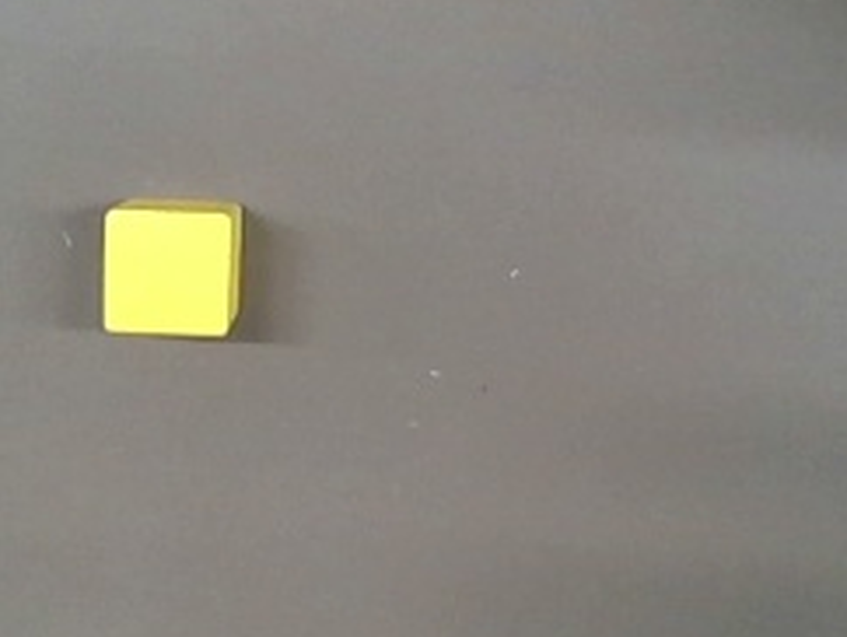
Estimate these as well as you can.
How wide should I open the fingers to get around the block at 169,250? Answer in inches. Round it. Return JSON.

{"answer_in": 2}

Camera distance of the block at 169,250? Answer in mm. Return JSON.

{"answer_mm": 530}

